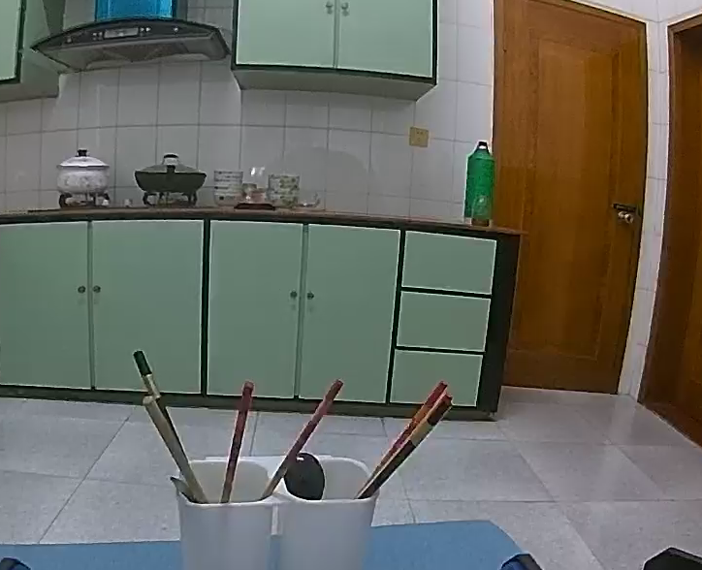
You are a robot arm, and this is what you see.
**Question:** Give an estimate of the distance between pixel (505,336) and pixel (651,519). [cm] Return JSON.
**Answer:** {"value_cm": 92.4}

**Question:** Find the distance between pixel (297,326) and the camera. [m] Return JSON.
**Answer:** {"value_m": 2.234}

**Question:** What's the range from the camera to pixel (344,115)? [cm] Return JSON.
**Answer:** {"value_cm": 264.2}

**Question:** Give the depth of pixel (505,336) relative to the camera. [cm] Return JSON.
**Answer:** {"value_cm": 230.6}

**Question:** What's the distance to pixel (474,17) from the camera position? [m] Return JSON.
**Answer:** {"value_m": 2.614}

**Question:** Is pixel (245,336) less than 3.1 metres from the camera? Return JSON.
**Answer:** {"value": true}

